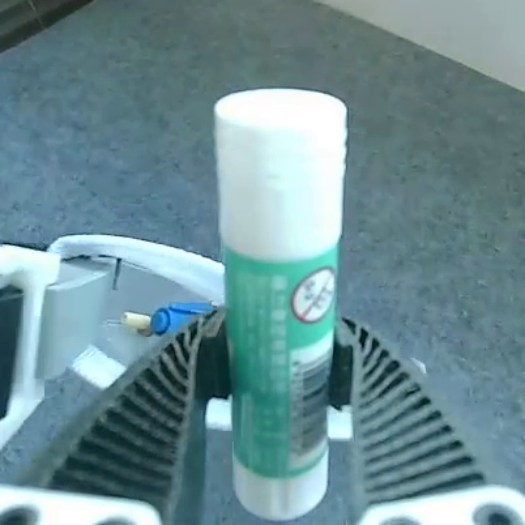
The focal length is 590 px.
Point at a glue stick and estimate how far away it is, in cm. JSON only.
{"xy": [282, 139], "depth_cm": 9.5}
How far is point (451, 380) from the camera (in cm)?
36.0
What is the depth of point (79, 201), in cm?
47.6
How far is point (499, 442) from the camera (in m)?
0.34
